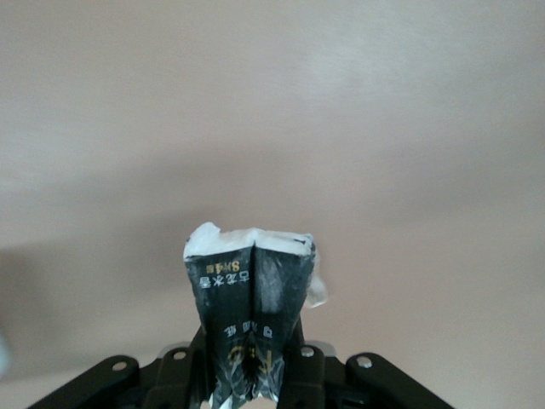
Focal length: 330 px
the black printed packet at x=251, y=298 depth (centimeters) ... 11.1
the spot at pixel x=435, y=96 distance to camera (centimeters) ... 31.5
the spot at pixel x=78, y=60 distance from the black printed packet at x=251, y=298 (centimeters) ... 30.0
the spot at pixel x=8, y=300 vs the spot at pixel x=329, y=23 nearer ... spot at pixel x=329, y=23
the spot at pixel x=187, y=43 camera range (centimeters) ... 29.6
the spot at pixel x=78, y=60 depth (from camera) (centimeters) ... 29.6
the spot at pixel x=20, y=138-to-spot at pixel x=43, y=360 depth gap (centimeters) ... 6.5
